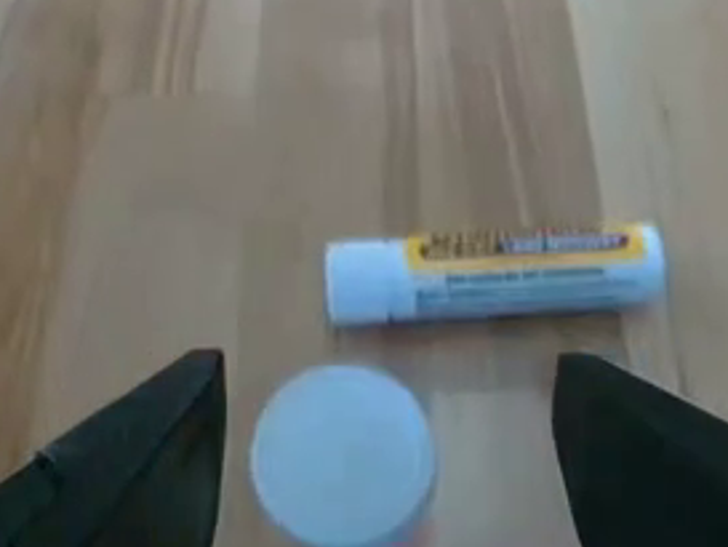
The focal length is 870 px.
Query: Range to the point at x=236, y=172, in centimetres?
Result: about 22.3 cm
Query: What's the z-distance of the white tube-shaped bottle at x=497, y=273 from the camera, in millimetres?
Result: about 190 mm
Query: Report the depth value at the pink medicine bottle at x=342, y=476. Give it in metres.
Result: about 0.122 m
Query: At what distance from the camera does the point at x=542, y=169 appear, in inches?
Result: about 8.6 in
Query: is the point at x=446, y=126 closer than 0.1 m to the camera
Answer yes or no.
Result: no
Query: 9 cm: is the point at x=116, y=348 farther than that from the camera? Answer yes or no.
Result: yes
